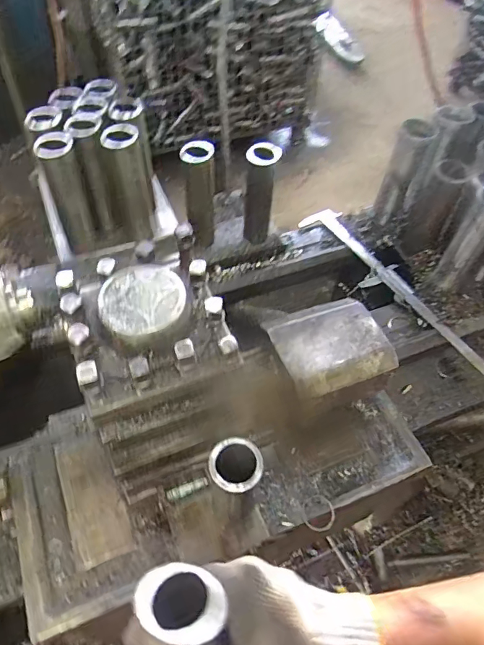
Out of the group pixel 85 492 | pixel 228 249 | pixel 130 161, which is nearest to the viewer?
pixel 85 492

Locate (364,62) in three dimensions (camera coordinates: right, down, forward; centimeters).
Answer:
(65.2, -137.7, 250.2)

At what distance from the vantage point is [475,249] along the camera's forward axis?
2.314ft

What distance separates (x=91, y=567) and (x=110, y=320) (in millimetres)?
271

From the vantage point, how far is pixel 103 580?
0.501m

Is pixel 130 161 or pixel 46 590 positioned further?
pixel 130 161

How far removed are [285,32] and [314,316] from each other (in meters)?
1.766

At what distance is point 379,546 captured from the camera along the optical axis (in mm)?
1322

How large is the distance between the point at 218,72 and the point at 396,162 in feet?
4.754

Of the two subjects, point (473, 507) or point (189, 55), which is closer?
point (473, 507)

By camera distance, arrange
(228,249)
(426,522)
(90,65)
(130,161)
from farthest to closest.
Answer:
(90,65) → (426,522) → (228,249) → (130,161)

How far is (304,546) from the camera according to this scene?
1.315 meters

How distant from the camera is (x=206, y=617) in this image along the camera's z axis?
0.257 metres

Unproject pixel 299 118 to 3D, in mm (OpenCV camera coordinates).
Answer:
(273, -962, 2226)

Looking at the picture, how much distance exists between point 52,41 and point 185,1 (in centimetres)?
58.1

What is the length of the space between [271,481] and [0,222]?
1.924 m

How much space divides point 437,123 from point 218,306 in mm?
508

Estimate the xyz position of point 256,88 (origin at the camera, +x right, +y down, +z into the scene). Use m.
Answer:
(0.063, -1.016, 2.045)

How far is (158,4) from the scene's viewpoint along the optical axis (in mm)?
1722

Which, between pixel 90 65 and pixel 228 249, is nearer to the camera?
pixel 228 249

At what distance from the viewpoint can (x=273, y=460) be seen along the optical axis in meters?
0.572

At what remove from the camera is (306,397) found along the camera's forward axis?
0.536 m

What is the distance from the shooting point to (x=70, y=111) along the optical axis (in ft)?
2.043
